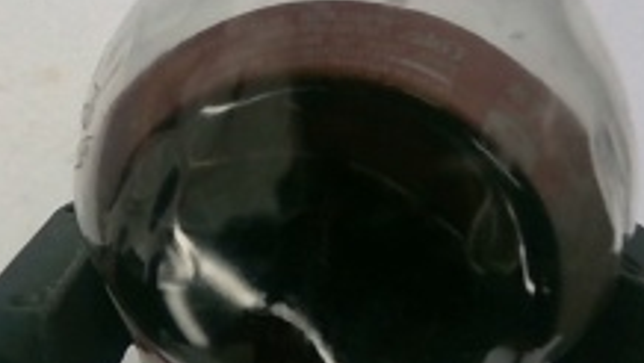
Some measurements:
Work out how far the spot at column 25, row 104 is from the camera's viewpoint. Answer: 0.20 m
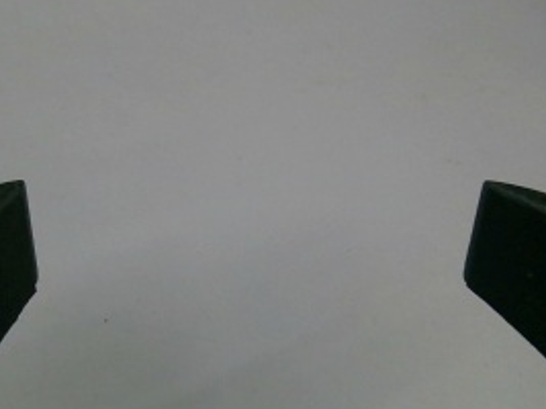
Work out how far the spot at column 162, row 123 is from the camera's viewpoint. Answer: 0.25 m
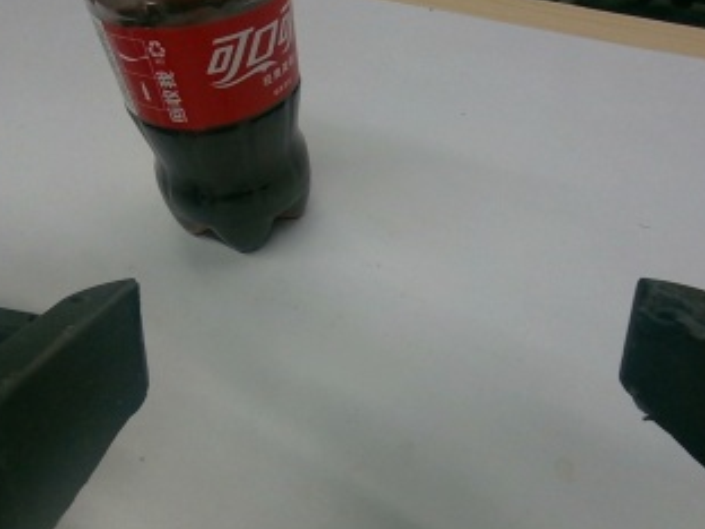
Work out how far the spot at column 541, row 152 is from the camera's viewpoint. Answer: 0.24 m
